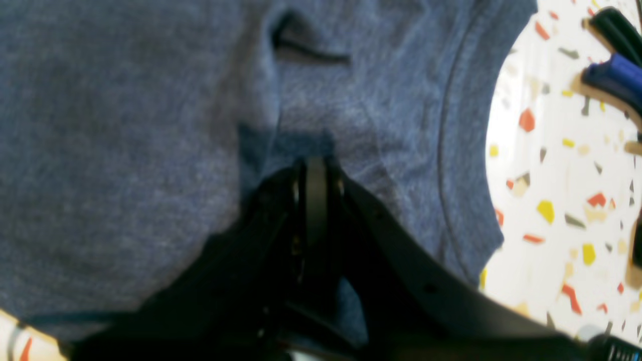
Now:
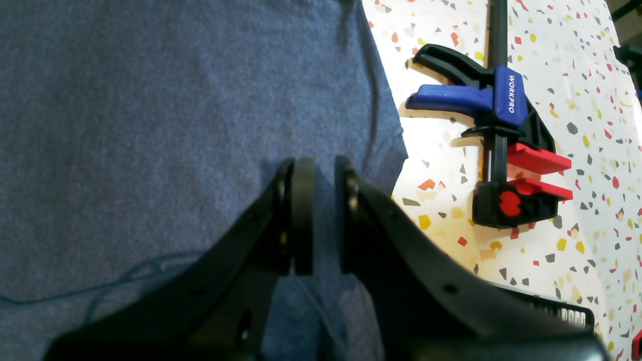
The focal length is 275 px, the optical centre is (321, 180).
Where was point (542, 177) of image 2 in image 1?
out of view
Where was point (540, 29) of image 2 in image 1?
out of view
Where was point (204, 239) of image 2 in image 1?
hidden
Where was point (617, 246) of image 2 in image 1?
out of view
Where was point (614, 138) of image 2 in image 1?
out of view
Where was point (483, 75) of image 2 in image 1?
out of view
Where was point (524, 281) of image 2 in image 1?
out of view
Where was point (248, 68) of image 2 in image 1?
out of view
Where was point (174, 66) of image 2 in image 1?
out of view
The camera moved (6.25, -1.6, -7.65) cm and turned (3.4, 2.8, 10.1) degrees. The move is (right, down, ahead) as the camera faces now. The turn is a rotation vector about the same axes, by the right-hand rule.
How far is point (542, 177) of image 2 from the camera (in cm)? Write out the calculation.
Match in image 1: out of view, so can't triangulate
Estimated depth: about 29.3 cm
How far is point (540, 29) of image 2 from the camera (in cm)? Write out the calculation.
Match in image 1: out of view, so can't triangulate
Estimated depth: about 34.6 cm
